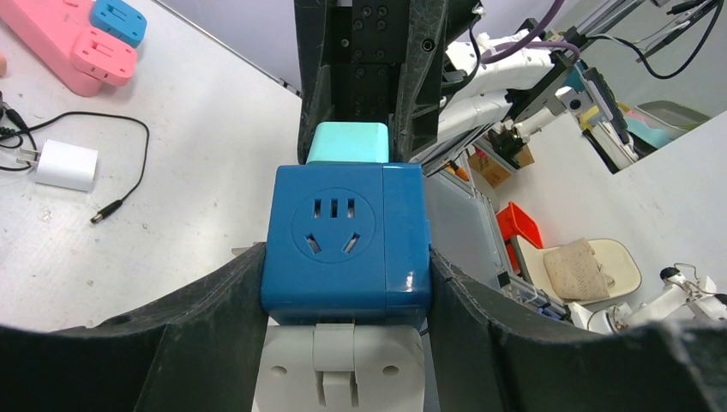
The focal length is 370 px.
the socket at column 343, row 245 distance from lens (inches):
5
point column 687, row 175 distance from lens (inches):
80
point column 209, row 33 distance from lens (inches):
26
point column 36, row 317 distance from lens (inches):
12
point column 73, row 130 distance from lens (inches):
16
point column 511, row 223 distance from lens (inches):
94
